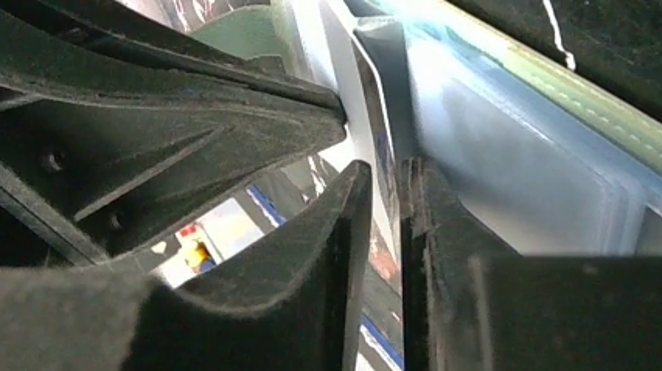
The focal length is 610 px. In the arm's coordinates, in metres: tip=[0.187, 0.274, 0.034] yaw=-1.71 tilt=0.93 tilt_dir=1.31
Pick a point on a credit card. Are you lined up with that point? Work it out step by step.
Credit card: pixel (372, 86)
Spot straight below the gripper: (398, 160)
Offset right in the picture ≈ -0.012 m
Offset up in the picture ≈ 0.014 m
Picture right, in the arm's axes = (cos(yaw), sin(yaw)) = (cos(-1.71), sin(-1.71)) = (-0.139, -0.990)
Picture up, in the arm's axes = (-sin(yaw), cos(yaw)) = (0.990, -0.139)
Move = offset right · picture right + offset up · picture up = -0.012 · (-0.139, -0.990) + 0.014 · (0.990, -0.139) = (0.016, 0.010) m
Goal = tip + move = (0.187, 0.274) + (0.016, 0.010) = (0.203, 0.284) m
Distance to move = √(0.016² + 0.010²) = 0.019 m
Lined up (within 0.02 m)? 0.019 < 0.02, so yes
